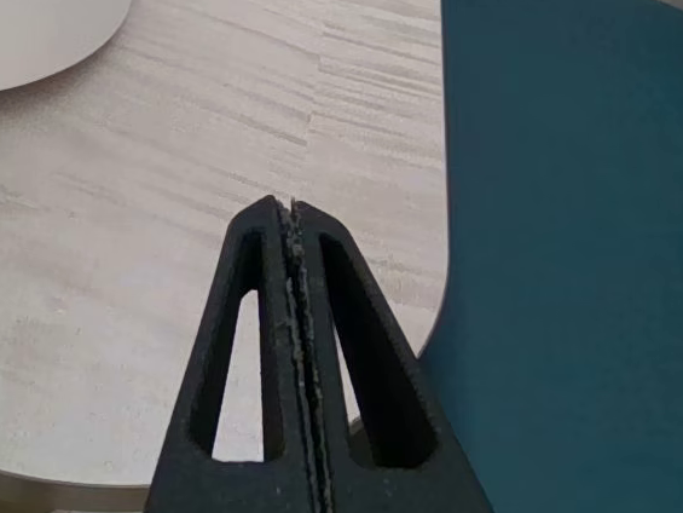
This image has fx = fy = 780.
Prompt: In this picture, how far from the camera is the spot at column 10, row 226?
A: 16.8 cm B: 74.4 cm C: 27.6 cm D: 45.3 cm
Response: C

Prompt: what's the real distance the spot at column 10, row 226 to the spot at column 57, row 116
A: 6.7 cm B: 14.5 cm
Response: A

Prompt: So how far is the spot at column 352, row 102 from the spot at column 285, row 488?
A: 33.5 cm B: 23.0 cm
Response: A

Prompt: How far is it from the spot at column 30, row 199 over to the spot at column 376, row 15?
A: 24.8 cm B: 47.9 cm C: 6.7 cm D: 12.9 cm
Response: A

